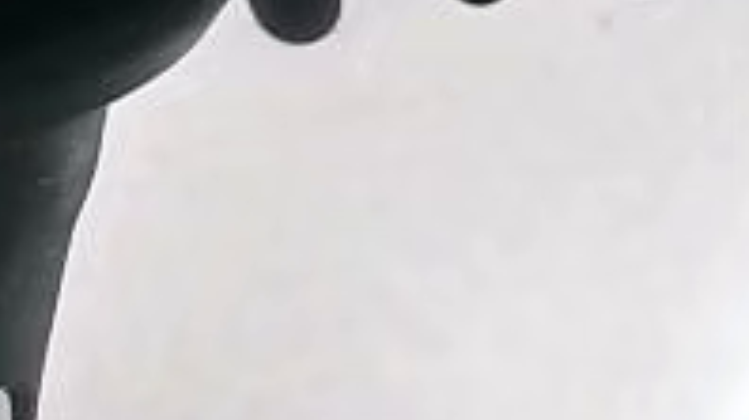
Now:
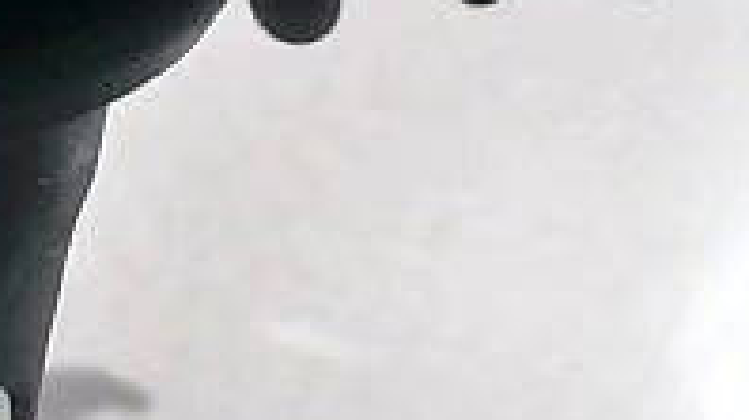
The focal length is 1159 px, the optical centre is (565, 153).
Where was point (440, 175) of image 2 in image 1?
[507, 285]
